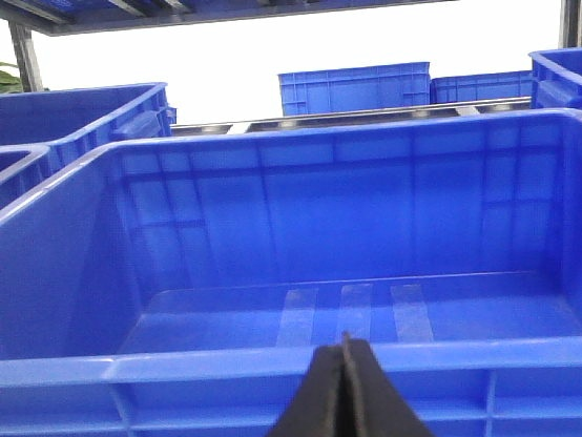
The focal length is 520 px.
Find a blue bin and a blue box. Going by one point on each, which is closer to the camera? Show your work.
Blue bin: pixel (386, 86), depth: about 150.1 cm
Blue box: pixel (507, 84), depth: about 182.5 cm
Compare the depths: 150.1 < 182.5
Answer: blue bin
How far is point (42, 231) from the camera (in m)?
0.368
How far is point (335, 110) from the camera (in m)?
1.525
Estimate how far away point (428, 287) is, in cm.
51.3
